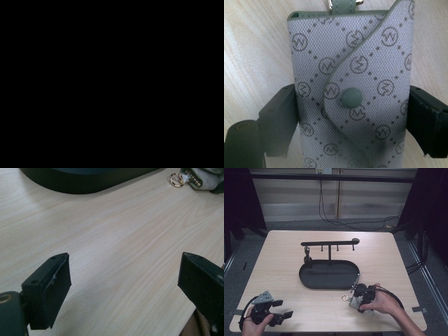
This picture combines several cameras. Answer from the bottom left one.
Say the depth of the spot at (x=139, y=314). Roughly is fine. Answer: 6 inches
Guess how far the spot at (x=169, y=241) is from the lens. Roughly is fine. Answer: 8 inches
does the spot at (x=90, y=246) sit further than 10 inches away from the lens
Write 1 for yes and 0 for no. Answer: 0
What's the range from the camera to the spot at (x=103, y=256)? Roughly is fine. Answer: 6 inches
What depth does the camera see the spot at (x=149, y=281) at? Roughly is fine. Answer: 6 inches
